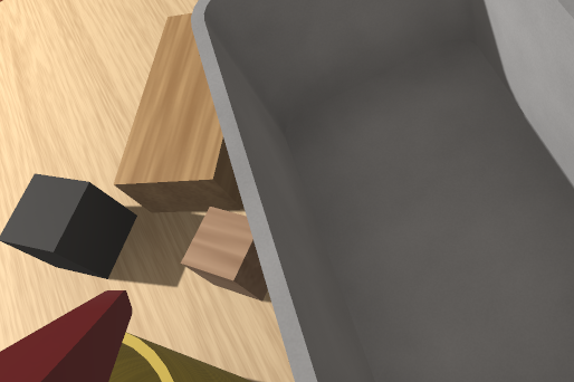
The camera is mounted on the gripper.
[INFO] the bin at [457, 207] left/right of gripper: right
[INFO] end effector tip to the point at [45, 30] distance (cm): 39
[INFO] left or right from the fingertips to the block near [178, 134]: left
